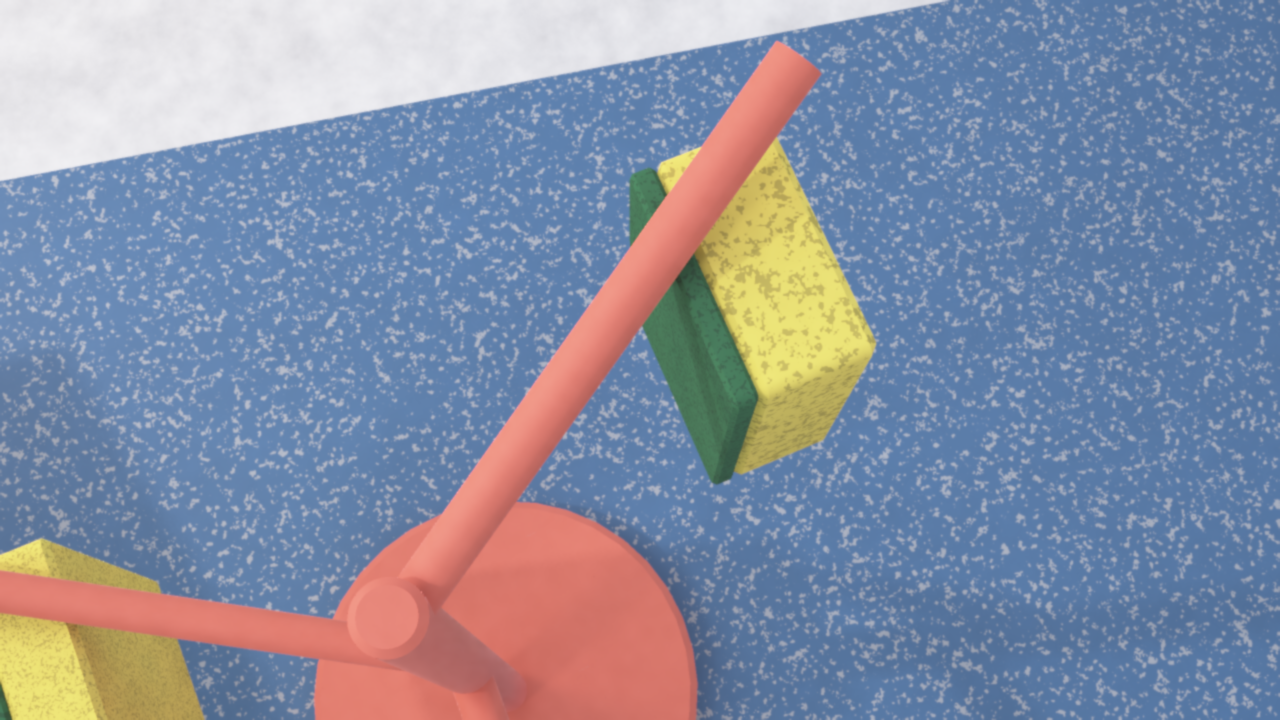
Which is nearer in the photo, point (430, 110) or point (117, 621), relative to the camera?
point (117, 621)

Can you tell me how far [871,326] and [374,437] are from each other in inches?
8.76

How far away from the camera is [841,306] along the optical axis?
0.32 m

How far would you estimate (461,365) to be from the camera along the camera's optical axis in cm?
65.0

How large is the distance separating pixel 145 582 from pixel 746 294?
281 mm

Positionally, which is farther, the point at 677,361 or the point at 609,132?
the point at 609,132

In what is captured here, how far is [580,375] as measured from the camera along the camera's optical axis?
31.1 centimetres

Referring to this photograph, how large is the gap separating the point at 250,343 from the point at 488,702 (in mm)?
263

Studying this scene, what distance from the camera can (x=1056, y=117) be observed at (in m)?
0.68

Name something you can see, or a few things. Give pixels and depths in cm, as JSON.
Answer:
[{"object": "sponge", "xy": [754, 321], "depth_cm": 31.5}]

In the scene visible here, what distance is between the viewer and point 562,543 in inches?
24.22

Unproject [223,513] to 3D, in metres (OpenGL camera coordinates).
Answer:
(-0.177, -0.065, -0.632)

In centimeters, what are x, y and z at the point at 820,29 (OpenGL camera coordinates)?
(8.4, 15.4, -69.4)

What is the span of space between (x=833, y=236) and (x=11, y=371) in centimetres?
36.7

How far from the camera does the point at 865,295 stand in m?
0.66

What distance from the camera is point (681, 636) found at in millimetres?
605

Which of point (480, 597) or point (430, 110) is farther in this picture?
point (430, 110)

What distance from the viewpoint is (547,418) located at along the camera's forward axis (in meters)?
0.31
